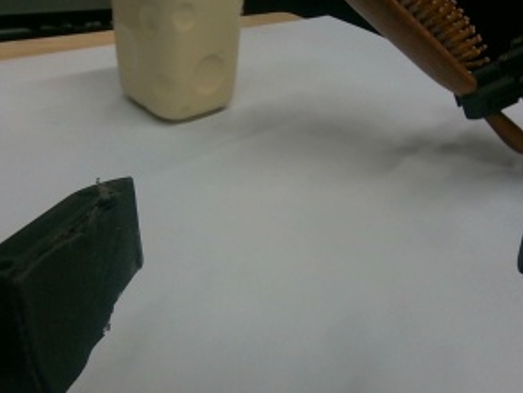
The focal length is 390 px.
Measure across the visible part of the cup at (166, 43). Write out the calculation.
Physical size ≈ 9.8 cm
Opposite edges: (116, 43), (237, 43)
Size in pixels = 237 - 116 = 121 px
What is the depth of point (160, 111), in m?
0.317
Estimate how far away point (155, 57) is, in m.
0.291
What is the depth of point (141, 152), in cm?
28.9
